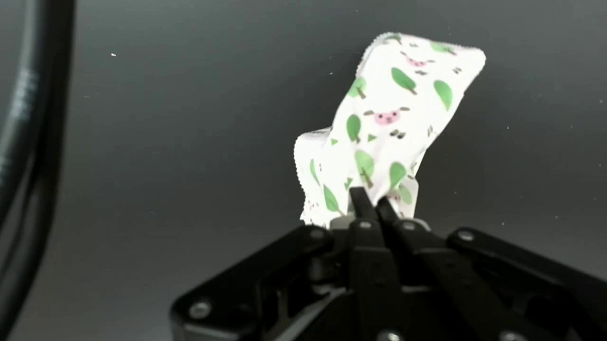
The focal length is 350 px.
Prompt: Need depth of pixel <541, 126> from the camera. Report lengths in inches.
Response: 11.7 in, roughly.

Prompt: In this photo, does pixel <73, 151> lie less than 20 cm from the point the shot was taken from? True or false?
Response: false

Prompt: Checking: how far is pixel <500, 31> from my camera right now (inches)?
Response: Pixel <500, 31> sits about 10.8 in away.

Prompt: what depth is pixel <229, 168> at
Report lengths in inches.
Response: Estimated at 13.7 in.

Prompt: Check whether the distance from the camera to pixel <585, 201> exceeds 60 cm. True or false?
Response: false

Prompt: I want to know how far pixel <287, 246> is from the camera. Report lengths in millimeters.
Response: 113 mm.

